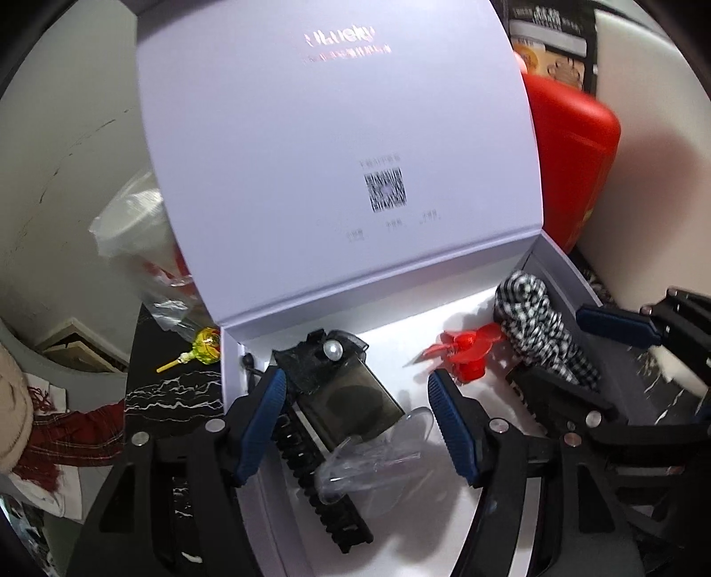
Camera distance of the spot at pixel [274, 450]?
Around 15cm
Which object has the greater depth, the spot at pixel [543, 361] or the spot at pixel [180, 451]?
The spot at pixel [543, 361]
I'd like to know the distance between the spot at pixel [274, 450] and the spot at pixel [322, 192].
Around 15cm
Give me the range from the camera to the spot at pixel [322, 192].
Around 12cm
